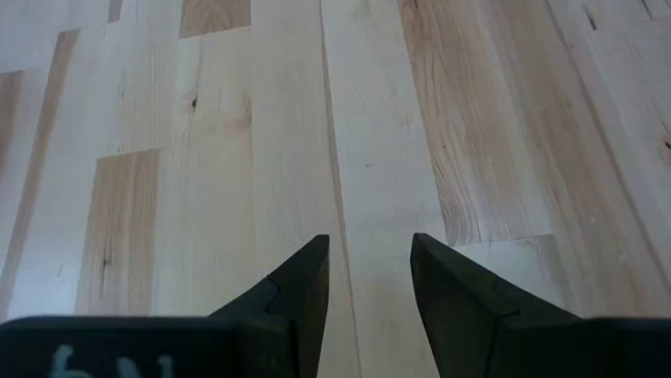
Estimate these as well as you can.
Q: How far is the spot at pixel (181,182) from me, looking through this camera? (in mm) Leave out the unit.
A: 175
Q: From where the camera stands, is the spot at pixel (269,28) or the spot at pixel (552,50) closer?
A: spot at pixel (552,50)
Q: Can you tell how far the spot at pixel (587,105) is from the camera? (in mm) Leave out the unit.
A: 158
Q: What is the direct line distance between the spot at pixel (441,50) and the spot at pixel (23,301)? (in mm) Leave out the unit.
A: 245
Q: So how far away from us is the spot at pixel (109,213) in this picture? (in mm) Leave out the unit.
A: 175
Q: Range to the spot at pixel (23,301)? (in mm) Leave out the unit.
A: 165
Q: Let me check the distance from the spot at pixel (269,28) to the spot at pixel (552,50). (in mm) Leave out the unit.
A: 154
